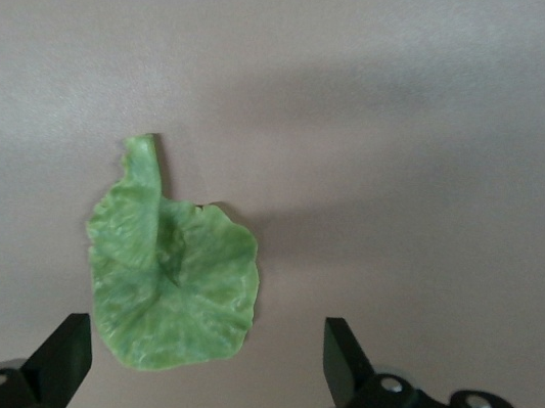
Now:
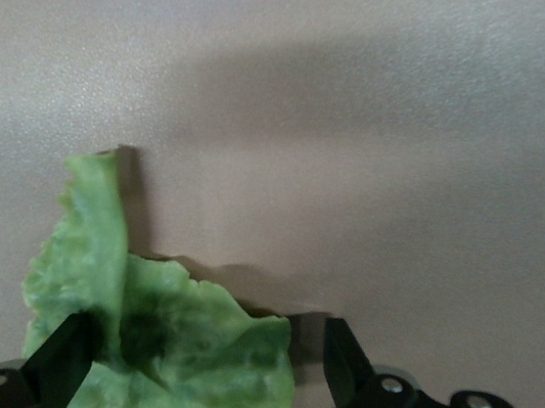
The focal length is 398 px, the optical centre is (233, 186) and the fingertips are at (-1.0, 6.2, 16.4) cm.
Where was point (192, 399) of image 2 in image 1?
[196, 293]
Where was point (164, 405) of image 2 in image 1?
[177, 298]
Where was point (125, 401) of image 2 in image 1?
[152, 294]
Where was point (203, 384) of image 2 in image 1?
[203, 284]
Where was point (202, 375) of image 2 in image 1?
[203, 278]
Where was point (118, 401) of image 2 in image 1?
[147, 293]
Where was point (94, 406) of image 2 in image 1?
[132, 296]
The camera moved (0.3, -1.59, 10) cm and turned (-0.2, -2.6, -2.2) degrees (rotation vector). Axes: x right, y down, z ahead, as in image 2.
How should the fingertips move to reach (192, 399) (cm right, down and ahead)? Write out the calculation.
Match in image 1: (196, 293)
Lens distortion: small
With the camera's turn undone = (196, 293) rotated by (0.2, 2.6, 2.2) degrees = (210, 290)
Disparity in y = 290 - 399 = -109 px
Pixels from centre = 290 - 186 = 104 px
Depth = (focal length * move down - pixels from centre * move ahead) / disparity = (398 * (-1.59) - 104 * 10) / (-109) = (-632.82 - 1040) / (-109) = -1672.82 / (-109) = 15.3 cm
Right of the camera = (x - centre x) * depth / focal length = (192 - 233) * 15.3 / 398 = -1.6 cm
Down from the camera = (y - centre y) * depth / focal length = (399 - 186) * 15.3 / 398 = 8.2 cm
Offset = (right, down, depth) - fingertips = (-1.6, 8.2, 15.3) - (-1.0, 6.2, 16.4) = (-0.6, 2.0, -1.1) cm
Would the fingertips close on that exact spot? no
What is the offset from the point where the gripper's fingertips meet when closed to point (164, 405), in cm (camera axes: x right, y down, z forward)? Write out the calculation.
Match in image 1: (177, 298)
Lens distortion: small
With the camera's turn undone = (177, 298) rotated by (0.2, 2.6, 2.2) degrees = (191, 294)
Disparity in y = 294 - 405 = -111 px
Pixels from centre = 294 - 186 = 108 px
Depth = (focal length * move down - pixels from centre * move ahead) / disparity = (398 * (-1.59) - 108 * 10) / (-111) = (-632.82 - 1080) / (-111) = -1712.82 / (-111) = 15.4 cm
Right of the camera = (x - centre x) * depth / focal length = (164 - 233) * 15.4 / 398 = -2.7 cm
Down from the camera = (y - centre y) * depth / focal length = (405 - 186) * 15.4 / 398 = 8.5 cm
Offset = (right, down, depth) - fingertips = (-2.7, 8.5, 15.4) - (-1.0, 6.2, 16.4) = (-1.7, 2.3, -1.0) cm
Would the fingertips close on that exact spot? no
